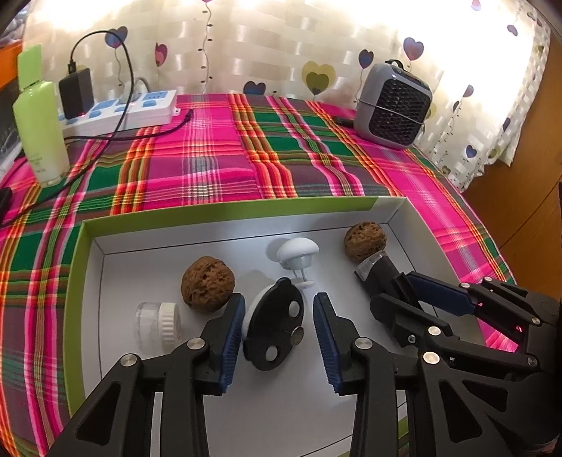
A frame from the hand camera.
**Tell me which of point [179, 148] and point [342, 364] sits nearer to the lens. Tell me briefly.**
Point [342, 364] is closest.

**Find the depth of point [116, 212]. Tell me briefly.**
Somewhere near 146 millimetres.

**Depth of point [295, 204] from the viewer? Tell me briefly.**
144 millimetres, roughly.

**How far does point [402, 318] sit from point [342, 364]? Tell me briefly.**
~63 millimetres

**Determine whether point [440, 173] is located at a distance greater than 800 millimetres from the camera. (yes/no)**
no

